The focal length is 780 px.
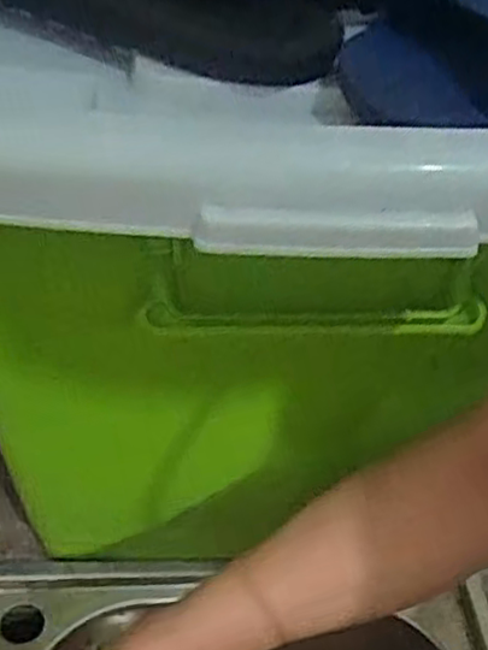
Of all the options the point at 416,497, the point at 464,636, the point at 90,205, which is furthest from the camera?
the point at 464,636

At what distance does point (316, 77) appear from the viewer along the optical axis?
392mm

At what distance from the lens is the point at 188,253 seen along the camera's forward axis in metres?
0.334

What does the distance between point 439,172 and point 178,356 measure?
0.157 metres

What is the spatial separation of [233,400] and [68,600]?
9.00 inches

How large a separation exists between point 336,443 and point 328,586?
12.0 cm

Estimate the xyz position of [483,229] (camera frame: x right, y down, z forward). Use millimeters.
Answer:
(100, -38, 335)

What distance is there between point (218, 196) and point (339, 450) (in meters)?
0.215

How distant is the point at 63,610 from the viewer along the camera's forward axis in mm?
549

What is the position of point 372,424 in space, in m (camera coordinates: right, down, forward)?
(0.078, 0.061, 0.469)

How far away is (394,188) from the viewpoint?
1.087ft

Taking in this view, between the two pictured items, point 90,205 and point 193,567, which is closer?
point 90,205

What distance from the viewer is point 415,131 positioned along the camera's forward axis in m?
0.340

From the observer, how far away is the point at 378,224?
32.8cm

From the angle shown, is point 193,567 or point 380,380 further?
point 193,567

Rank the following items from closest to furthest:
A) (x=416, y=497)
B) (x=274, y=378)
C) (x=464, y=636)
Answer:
1. (x=416, y=497)
2. (x=274, y=378)
3. (x=464, y=636)

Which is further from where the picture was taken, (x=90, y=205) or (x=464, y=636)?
(x=464, y=636)

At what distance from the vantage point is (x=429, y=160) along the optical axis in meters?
0.337

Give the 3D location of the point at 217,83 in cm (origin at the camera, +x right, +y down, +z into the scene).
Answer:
(-1.1, -10.6, 38.0)

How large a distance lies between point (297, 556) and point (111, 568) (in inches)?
9.23

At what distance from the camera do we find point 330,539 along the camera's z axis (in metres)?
0.373

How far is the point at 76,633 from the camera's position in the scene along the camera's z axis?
542 millimetres

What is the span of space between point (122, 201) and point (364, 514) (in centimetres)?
18.0
